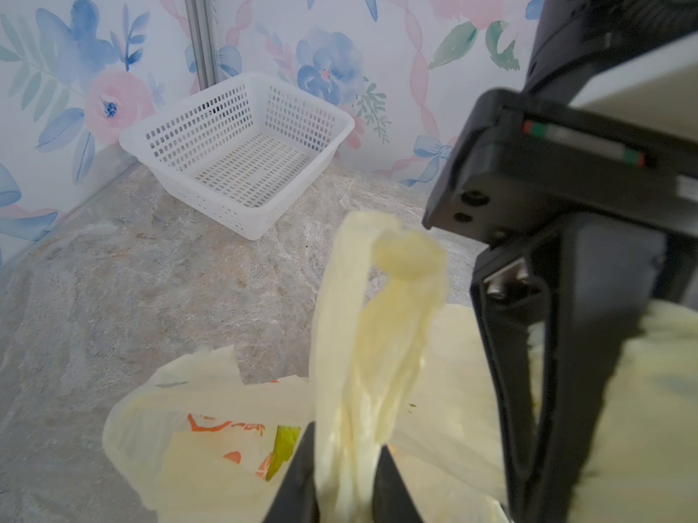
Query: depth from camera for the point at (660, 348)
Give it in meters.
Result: 0.063
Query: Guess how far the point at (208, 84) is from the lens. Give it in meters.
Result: 0.688
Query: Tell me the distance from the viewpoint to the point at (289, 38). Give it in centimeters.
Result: 60.1
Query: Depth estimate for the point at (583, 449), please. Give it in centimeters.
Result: 6.8
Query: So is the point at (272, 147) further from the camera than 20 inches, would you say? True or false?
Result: True.
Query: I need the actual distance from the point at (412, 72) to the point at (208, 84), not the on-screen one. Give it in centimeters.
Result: 46.9
